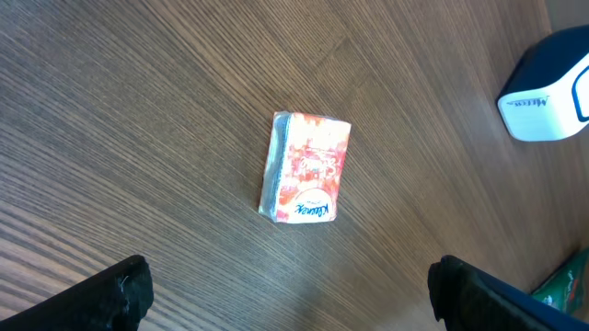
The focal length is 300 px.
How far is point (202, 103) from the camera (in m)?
0.186
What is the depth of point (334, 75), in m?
0.233
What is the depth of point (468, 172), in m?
0.353
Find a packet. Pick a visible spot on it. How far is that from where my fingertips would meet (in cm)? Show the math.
Where the fingertips would meet: at (292, 272), depth ≈ 9.5 cm
Packet: at (307, 148), depth ≈ 19.9 cm
Forward = object depth − fingertip depth = 19.9 − 9.5 = 10.4 cm
Right of the fingertips ≈ 0.9 cm
Down from the fingertips ≈ -4.6 cm
Straight-line distance = √(forward² + right² + down²) = √(10.4² + 0.9² + (-4.6)²) = 11.4 cm
